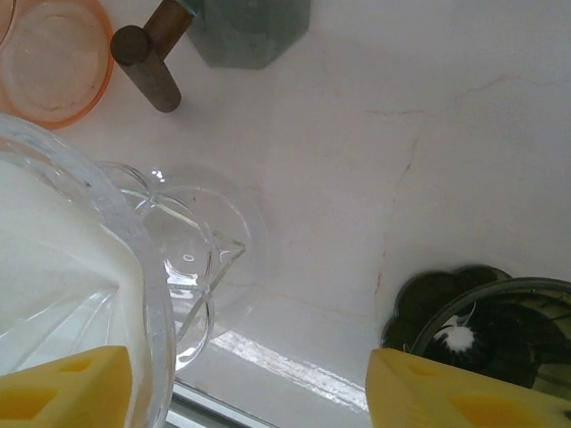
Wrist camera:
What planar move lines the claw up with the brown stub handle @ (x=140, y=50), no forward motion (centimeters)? 4.9 to the left, 6.2 up
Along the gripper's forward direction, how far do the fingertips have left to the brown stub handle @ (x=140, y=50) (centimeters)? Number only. 12.6
